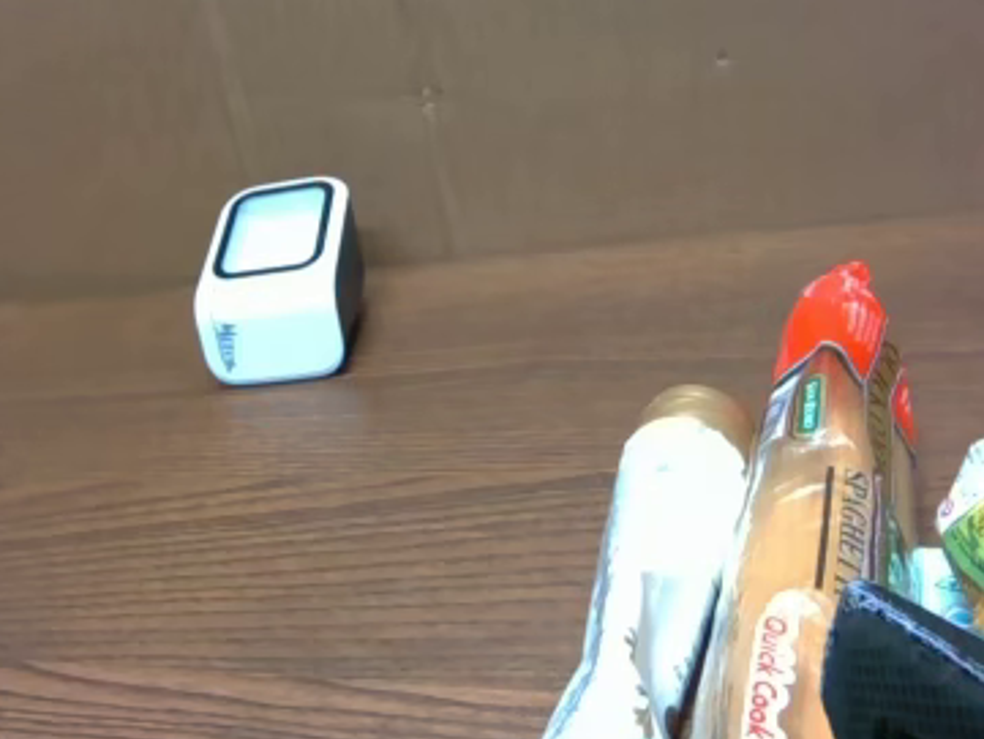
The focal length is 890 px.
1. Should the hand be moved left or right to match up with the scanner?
left
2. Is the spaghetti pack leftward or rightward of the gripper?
right
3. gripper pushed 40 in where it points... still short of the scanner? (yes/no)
no
